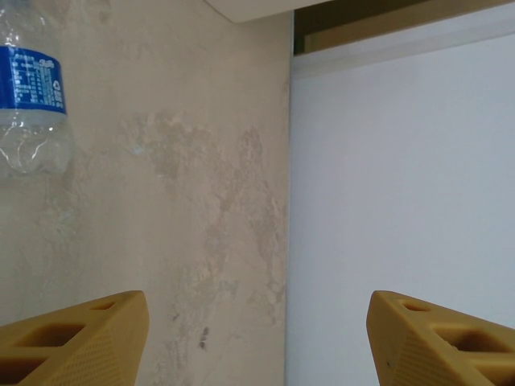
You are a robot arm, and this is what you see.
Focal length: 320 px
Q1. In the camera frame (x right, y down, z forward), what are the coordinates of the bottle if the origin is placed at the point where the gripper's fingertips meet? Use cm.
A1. [-15.8, -7.2, 13.3]

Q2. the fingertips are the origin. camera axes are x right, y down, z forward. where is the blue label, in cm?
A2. [-15.6, -11.2, 12.4]

